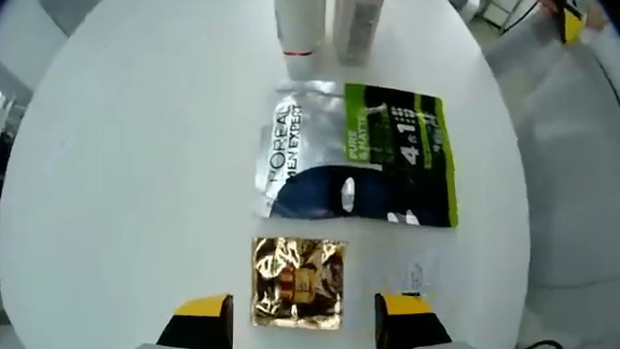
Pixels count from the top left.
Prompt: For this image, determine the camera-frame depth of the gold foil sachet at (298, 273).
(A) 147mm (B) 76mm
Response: (A) 147mm

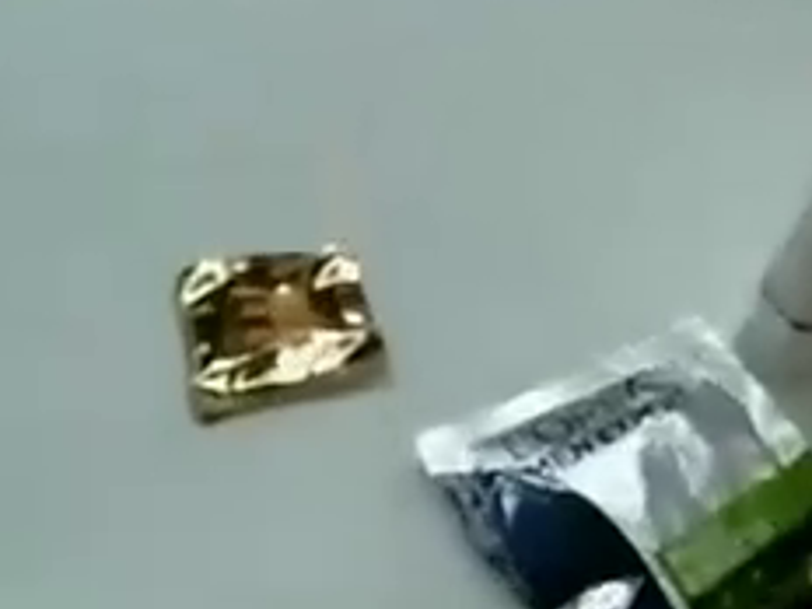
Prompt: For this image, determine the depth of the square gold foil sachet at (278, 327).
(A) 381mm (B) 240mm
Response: (B) 240mm

